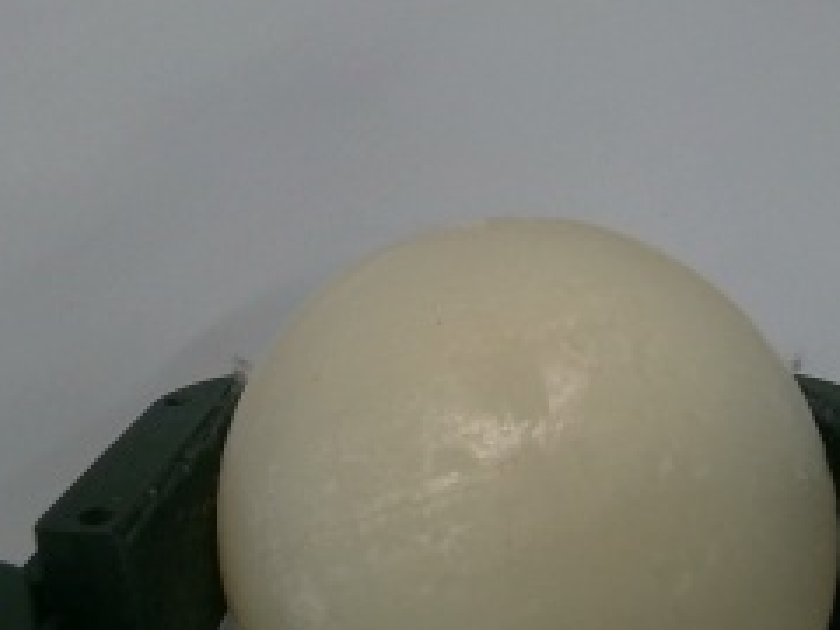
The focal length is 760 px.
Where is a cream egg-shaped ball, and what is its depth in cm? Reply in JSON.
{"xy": [530, 512], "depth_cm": 6.7}
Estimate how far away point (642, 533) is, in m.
0.067
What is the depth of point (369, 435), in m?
0.071
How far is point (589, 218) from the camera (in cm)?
13.1
